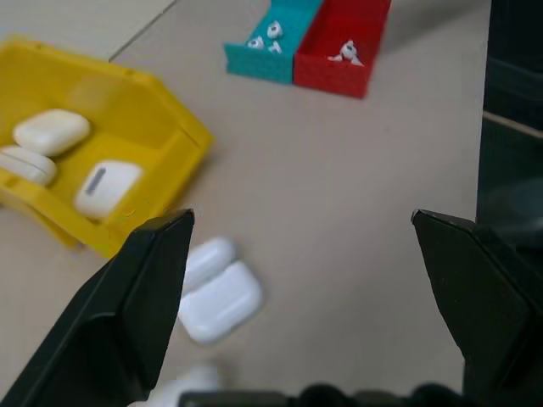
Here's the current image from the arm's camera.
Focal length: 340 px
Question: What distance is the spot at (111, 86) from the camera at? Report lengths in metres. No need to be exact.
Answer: 0.23 metres.

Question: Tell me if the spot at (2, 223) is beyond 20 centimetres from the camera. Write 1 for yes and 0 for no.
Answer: 1

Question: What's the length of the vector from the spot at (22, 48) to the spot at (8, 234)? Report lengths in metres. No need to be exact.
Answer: 0.13 metres.

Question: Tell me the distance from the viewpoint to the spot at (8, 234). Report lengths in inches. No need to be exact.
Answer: 9 inches.

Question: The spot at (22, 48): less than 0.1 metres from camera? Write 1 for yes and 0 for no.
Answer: 0

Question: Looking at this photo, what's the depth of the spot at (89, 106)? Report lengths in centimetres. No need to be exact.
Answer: 25 centimetres.

